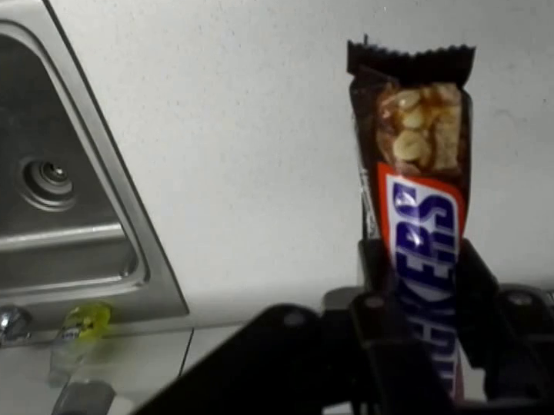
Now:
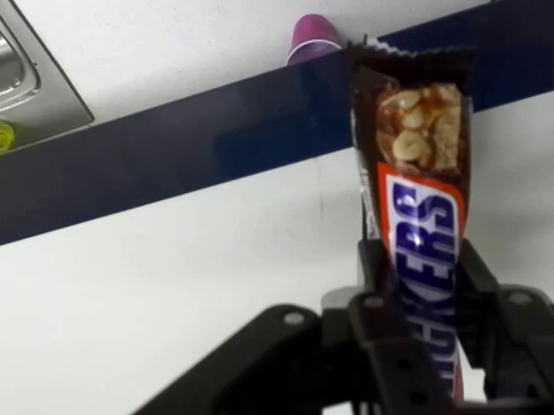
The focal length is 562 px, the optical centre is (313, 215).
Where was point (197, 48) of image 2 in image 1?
[304, 272]
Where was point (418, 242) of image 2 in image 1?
moved
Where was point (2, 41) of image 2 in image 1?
[118, 227]
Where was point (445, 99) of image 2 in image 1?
moved
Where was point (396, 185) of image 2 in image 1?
moved
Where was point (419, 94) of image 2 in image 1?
moved
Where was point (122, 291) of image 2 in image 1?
out of view
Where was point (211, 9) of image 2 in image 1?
[327, 246]
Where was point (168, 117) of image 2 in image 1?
out of view
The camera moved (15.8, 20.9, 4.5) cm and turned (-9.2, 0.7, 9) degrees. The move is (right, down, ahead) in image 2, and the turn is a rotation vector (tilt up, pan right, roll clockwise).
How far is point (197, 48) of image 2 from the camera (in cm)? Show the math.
Match in image 1: (304, 272)
Lens distortion: small
Corrected for the turn = (304, 272) rotated by (9.2, -0.7, -9) degrees = (299, 183)
Disparity in y = 183 - 48 = 135 px
Pixels from centre = 183 - 215 = -32 px
Depth = (focal length · move down - pixels from centre · move ahead) / disparity = (562 · 20.9 - (-32) · 4.5) / 135 = (11745.8 - (-144)) / 135 = 11889.8 / 135 = 88.1 cm
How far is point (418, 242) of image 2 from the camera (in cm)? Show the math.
Match in image 1: it moved, so can't triangulate
Depth by eye ≈ 14.9 cm
